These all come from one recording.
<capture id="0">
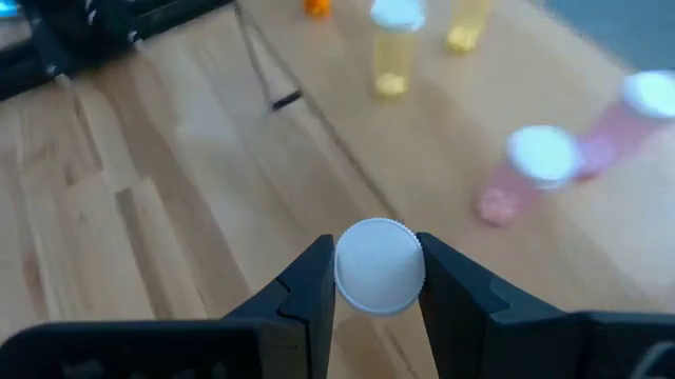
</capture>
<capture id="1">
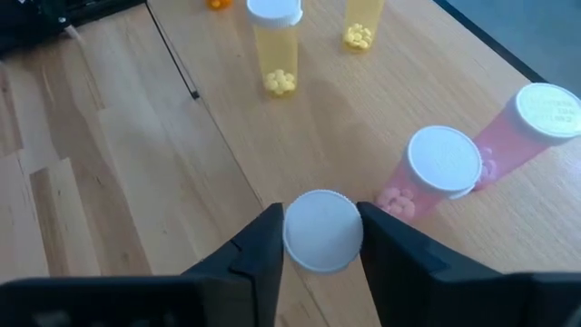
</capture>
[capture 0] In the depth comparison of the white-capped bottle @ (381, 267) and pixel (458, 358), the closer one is pixel (458, 358).
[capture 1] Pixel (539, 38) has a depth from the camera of 1.57 metres.
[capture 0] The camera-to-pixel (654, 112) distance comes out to 0.14 metres.
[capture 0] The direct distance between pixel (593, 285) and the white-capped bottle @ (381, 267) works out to 0.14 metres.
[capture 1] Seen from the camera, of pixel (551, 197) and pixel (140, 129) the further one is pixel (140, 129).
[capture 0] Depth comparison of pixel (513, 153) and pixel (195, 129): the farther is pixel (195, 129).
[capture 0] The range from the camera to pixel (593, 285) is 0.17 metres.
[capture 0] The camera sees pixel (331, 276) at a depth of 0.09 metres.
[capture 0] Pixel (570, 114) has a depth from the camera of 0.22 metres.
